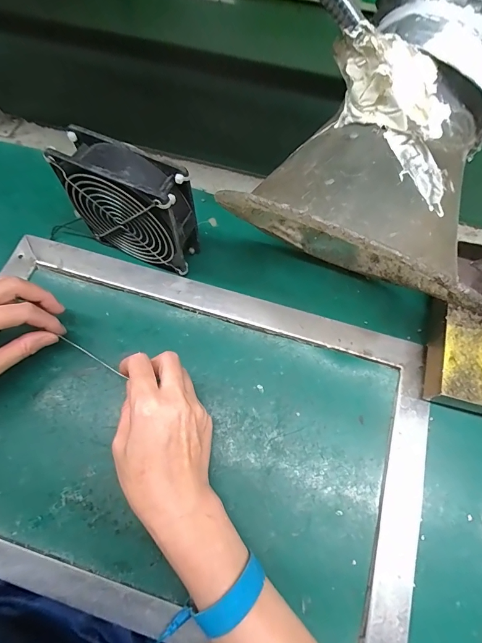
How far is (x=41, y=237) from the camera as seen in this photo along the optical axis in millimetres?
397

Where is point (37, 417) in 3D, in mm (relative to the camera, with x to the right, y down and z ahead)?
(-192, 91, 331)

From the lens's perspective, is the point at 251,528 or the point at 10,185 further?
the point at 10,185

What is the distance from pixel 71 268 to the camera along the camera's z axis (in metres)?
0.386

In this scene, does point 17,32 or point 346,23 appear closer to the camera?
point 346,23

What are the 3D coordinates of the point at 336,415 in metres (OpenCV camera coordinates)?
(0.092, 0.090, 0.336)

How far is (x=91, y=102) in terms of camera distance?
0.711 metres

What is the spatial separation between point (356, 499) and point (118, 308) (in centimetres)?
29.4

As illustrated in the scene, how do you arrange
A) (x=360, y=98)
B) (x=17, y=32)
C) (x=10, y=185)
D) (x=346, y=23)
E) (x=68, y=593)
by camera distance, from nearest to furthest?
1. (x=346, y=23)
2. (x=360, y=98)
3. (x=68, y=593)
4. (x=10, y=185)
5. (x=17, y=32)

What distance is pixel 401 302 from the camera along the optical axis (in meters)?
0.371

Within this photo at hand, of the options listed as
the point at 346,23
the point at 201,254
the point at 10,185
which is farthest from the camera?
the point at 10,185

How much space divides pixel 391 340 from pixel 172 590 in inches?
11.67

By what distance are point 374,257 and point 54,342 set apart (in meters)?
0.324

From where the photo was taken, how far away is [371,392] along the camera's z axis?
34.2 cm

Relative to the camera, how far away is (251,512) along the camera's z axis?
0.995ft

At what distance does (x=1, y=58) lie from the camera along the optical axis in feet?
2.070

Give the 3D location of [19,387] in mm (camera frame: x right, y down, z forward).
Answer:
(-213, 64, 338)

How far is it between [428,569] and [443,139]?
1.064 ft

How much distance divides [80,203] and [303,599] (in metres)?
0.398

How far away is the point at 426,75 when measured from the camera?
0.700 ft

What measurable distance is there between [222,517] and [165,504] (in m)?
0.045

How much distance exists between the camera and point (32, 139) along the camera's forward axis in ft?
1.515
